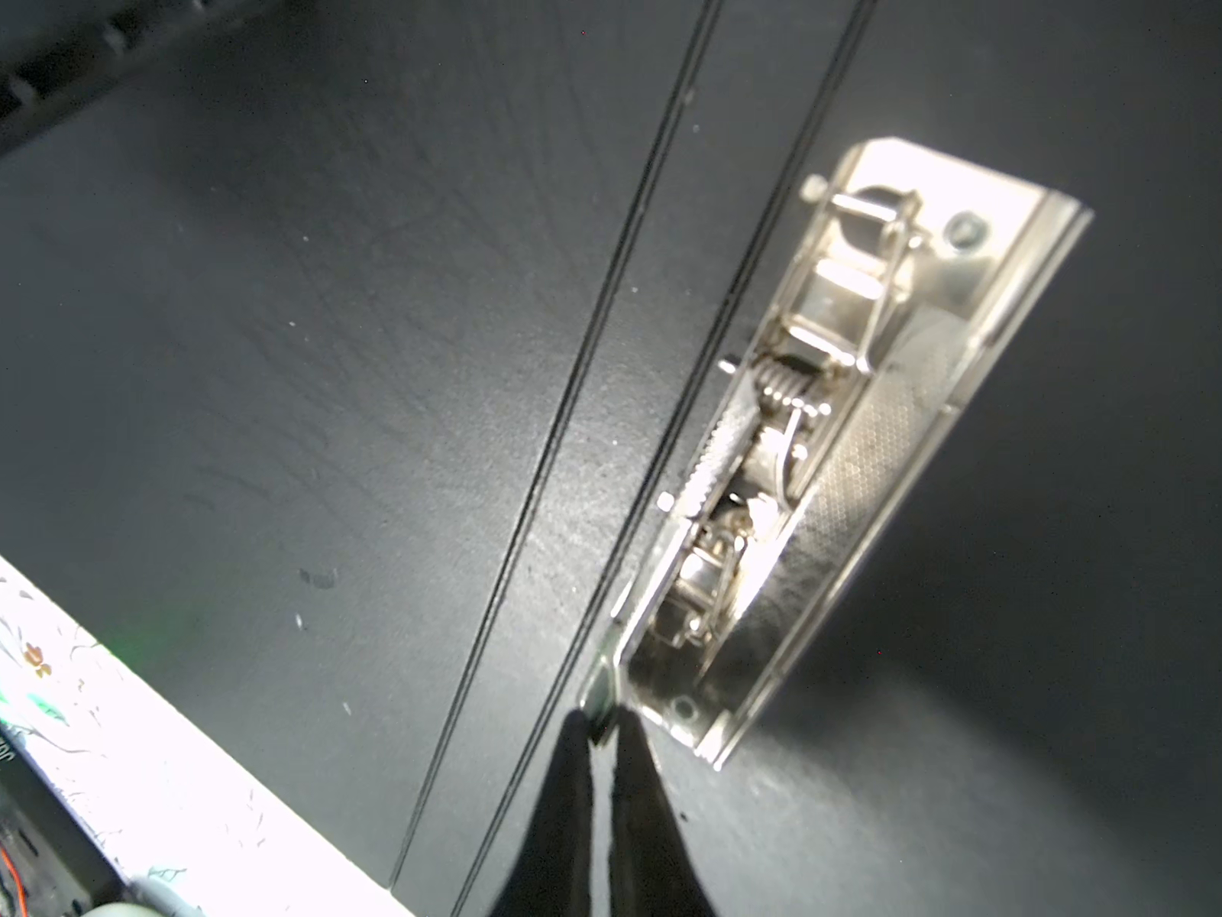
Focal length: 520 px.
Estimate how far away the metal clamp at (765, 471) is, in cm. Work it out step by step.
Actual size ≈ 10.4 cm
Edge pixels: (600, 719), (971, 163)
Size in the image = √((971 - 600)² + (719 - 163)²) = 668 px
Distance from the camera = focal length · actual size / size in the image = 520 · 10.4 / 668 = 8.1 cm
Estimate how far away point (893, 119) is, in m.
0.070
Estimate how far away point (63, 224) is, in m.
0.136
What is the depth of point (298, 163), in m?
0.106
